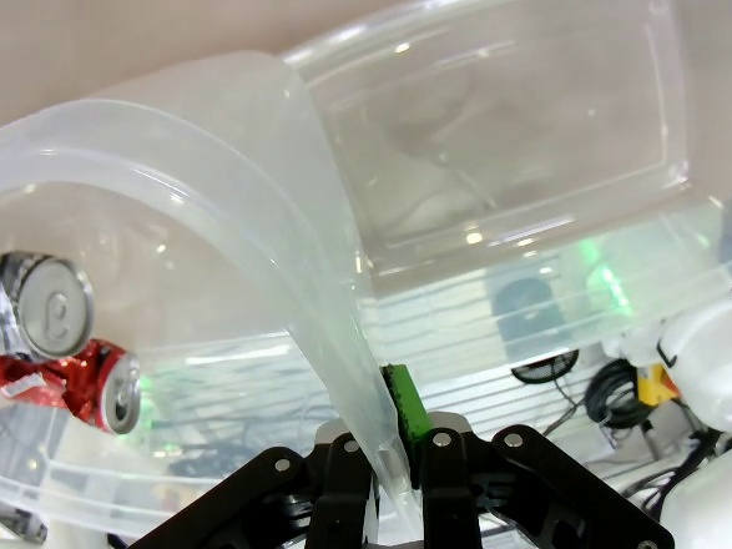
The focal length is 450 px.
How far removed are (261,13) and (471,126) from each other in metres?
0.151

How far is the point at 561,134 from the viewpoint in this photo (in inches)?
10.93

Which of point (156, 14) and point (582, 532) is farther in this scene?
point (156, 14)

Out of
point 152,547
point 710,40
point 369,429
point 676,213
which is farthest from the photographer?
point 676,213

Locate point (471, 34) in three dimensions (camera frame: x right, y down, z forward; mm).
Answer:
(63, -146, 244)

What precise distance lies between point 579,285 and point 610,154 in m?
0.114

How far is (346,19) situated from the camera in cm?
24.1

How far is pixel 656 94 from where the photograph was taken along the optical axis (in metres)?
0.255

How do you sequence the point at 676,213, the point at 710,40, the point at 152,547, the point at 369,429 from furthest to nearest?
the point at 676,213, the point at 710,40, the point at 369,429, the point at 152,547

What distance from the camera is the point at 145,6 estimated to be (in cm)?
22.8

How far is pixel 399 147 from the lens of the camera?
0.287m

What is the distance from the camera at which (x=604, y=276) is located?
1.119ft

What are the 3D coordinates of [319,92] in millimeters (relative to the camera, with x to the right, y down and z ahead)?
(-29, -113, 266)

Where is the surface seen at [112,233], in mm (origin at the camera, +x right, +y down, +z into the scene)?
(-184, -31, 293)

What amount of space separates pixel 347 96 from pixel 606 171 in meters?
0.190

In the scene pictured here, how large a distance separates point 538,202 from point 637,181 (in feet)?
0.275

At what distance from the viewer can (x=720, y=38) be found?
223mm

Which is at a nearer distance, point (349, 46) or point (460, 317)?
point (349, 46)

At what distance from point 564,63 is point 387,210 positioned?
15.8cm

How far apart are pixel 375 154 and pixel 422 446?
219 millimetres

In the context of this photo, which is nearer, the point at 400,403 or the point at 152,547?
the point at 152,547

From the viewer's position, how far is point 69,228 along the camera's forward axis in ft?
0.943

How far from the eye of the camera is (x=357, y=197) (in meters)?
0.307
